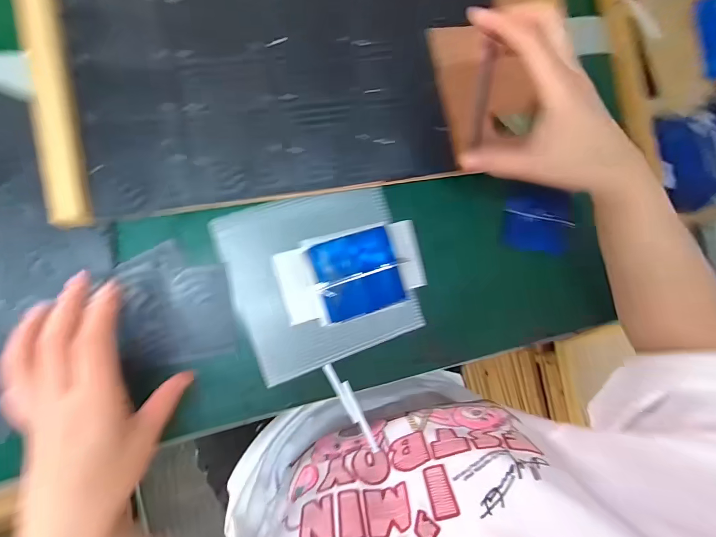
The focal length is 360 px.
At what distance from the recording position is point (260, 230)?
32.4cm

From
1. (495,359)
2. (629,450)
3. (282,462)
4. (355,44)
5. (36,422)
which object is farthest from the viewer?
(495,359)

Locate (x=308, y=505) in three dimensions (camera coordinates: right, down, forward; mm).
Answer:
(-40, 189, 281)

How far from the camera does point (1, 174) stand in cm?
27.9

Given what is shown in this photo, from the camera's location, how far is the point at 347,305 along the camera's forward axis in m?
0.324

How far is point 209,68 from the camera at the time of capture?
31.1 centimetres

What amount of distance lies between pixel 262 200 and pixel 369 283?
12.2cm

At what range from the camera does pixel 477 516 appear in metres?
0.247

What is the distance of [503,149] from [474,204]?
105mm

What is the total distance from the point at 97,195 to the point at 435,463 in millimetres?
344

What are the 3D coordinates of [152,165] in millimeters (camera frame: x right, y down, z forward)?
(-169, -84, 292)

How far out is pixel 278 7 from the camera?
0.326 m

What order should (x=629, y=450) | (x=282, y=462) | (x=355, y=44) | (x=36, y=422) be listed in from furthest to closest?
1. (x=282, y=462)
2. (x=355, y=44)
3. (x=629, y=450)
4. (x=36, y=422)

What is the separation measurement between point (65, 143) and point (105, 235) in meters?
0.074

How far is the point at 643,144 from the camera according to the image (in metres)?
0.394

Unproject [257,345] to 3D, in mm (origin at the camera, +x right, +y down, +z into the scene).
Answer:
(-92, 70, 322)

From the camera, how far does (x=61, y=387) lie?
226 millimetres

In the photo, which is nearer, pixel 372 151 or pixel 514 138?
pixel 514 138

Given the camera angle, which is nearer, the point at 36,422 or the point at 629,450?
the point at 36,422

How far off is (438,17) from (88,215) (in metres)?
0.368

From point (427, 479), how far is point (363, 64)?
365 mm

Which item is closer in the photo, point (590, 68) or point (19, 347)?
point (19, 347)

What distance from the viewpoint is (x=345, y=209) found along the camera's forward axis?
0.335m
